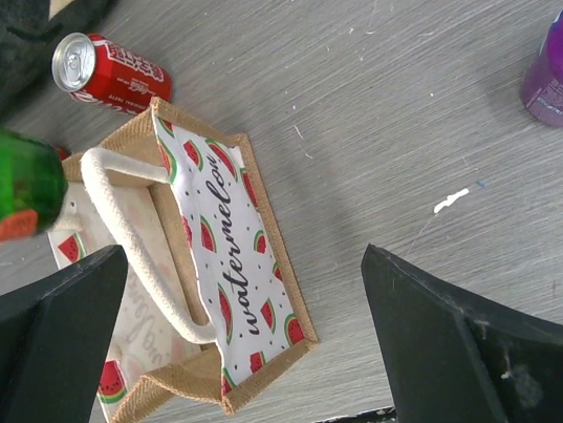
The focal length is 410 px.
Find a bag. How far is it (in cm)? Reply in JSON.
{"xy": [246, 315], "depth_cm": 33.1}
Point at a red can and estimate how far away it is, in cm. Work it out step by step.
Location: (102, 73)
Endpoints: (97, 103), (126, 49)
Size in the image = √((126 − 97)² + (103 − 49)²) = 61 px
Real size ≈ 5.9 cm
Depth = focal length × real size / size in the image = 410 × 5.9 / 61 = 39.7 cm
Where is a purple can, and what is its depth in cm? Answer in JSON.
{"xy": [556, 81], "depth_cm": 23.9}
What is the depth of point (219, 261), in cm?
31.9
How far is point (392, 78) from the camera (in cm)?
36.4
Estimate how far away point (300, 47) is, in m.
0.402
